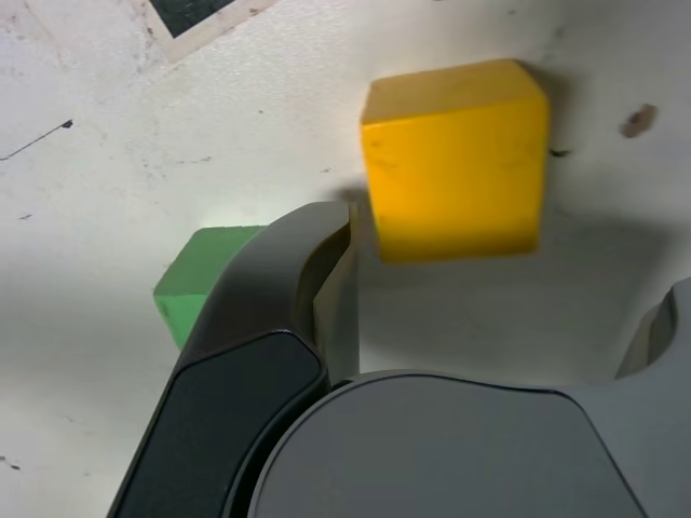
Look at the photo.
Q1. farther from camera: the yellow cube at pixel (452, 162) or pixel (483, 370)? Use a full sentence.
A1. Between the yellow cube at pixel (452, 162) and pixel (483, 370), the greater distance from the camera belongs to pixel (483, 370).

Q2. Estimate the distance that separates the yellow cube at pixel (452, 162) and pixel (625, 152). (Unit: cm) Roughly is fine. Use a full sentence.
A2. The real-world distance between the yellow cube at pixel (452, 162) and pixel (625, 152) is approximately 7 centimetres.

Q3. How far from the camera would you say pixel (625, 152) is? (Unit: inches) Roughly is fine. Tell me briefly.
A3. Pixel (625, 152) has a depth from the camera of 5 inches.

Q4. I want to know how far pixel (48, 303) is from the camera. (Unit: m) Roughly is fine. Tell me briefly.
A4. Along the camera's viewing axis, pixel (48, 303) is 0.20 metres out.

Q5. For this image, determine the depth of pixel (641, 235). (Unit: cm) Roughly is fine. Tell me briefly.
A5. The camera is separated from pixel (641, 235) by 15 centimetres.

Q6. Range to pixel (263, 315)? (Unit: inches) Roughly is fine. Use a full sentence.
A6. From the viewpoint of this photo, pixel (263, 315) is 3 inches away.

